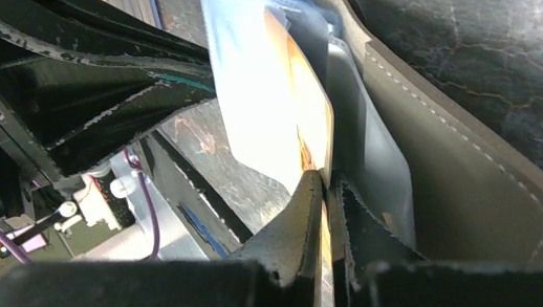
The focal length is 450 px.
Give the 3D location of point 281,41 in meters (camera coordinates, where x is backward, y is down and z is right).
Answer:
(-0.142, -0.035, 0.003)

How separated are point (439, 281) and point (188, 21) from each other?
0.222 m

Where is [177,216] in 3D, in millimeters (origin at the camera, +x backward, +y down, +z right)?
(-529, 69, -102)

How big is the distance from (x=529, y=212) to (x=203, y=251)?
448mm

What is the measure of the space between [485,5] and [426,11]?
1.6cm

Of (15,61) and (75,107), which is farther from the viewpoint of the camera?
(75,107)

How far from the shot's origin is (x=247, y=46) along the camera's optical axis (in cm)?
16.4

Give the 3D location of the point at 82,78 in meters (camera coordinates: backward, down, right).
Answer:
(-0.171, -0.027, -0.067)

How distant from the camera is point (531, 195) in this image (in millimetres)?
92

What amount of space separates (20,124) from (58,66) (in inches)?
0.91

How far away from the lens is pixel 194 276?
3.5 cm

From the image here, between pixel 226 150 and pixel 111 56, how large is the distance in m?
0.128

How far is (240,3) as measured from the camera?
156mm

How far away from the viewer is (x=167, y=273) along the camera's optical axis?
0.035 meters

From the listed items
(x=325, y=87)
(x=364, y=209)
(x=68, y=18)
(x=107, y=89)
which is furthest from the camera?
(x=107, y=89)

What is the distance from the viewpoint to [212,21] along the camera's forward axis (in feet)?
0.571

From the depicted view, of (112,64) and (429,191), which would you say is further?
(112,64)

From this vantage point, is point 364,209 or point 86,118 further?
point 86,118

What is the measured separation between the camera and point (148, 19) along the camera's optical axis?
0.263 m

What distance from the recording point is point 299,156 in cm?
16.4

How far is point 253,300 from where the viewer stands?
0.117 feet

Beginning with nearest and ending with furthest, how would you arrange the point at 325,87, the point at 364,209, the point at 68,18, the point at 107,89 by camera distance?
the point at 364,209, the point at 325,87, the point at 68,18, the point at 107,89

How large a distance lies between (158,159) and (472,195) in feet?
1.326
